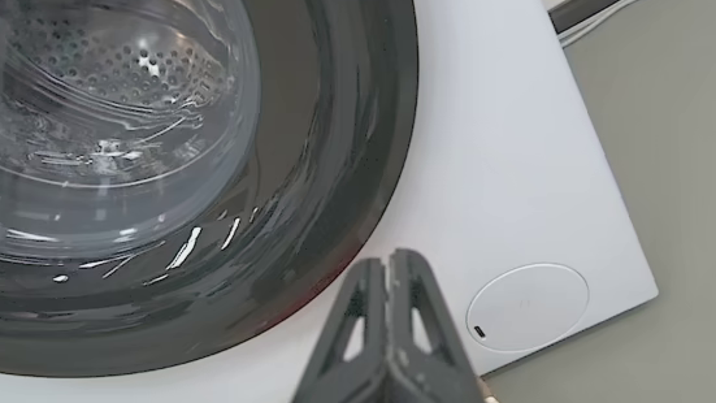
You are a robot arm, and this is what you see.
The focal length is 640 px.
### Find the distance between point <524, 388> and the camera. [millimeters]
Looks like 588 millimeters.

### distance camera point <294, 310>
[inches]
Depth: 19.6 inches.

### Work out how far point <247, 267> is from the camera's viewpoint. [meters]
Roughly 0.468 meters from the viewpoint.

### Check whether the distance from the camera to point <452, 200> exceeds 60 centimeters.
No.

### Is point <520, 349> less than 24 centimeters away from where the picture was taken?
No.

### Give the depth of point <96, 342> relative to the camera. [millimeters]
It's about 505 millimeters away.

